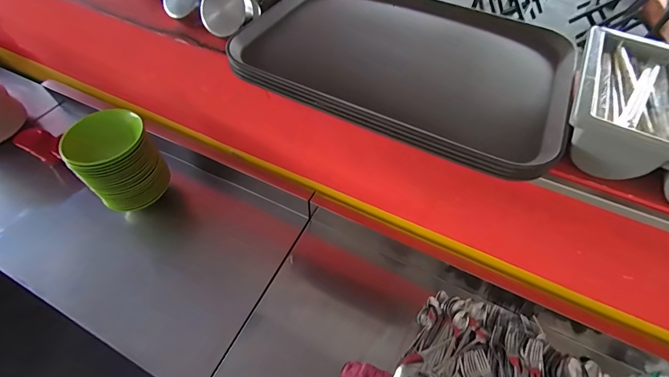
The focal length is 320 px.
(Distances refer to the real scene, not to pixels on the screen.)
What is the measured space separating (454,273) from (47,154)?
1.23 metres

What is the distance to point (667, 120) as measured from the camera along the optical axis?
17.02 inches

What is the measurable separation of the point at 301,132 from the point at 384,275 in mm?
450

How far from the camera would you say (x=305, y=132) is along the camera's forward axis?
2.520ft

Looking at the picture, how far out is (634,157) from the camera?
0.43 meters

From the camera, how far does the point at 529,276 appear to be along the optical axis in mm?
739

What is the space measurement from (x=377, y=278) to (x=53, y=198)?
1.01 meters

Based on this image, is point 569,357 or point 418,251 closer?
point 569,357

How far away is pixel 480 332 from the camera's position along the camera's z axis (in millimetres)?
729

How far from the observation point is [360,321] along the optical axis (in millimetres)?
805

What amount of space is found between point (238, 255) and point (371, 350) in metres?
0.39

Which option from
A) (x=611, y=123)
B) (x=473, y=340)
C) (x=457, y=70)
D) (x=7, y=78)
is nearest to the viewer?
(x=611, y=123)

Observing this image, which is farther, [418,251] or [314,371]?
[418,251]

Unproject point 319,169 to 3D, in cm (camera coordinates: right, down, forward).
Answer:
(-3.9, -4.9, 83.1)

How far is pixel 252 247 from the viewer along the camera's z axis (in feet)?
2.69

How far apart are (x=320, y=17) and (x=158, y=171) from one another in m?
0.56

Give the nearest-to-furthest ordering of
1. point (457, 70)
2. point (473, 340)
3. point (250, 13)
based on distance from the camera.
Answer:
1. point (250, 13)
2. point (473, 340)
3. point (457, 70)

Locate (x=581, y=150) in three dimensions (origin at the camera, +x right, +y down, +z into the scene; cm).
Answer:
(34.3, -5.3, 45.1)

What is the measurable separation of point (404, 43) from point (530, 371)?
0.78m

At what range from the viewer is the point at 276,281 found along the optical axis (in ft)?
2.63

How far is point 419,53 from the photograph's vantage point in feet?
2.64

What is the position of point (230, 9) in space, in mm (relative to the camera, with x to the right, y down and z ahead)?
(-195, -335, 596)

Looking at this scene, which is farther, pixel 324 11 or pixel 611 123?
pixel 324 11
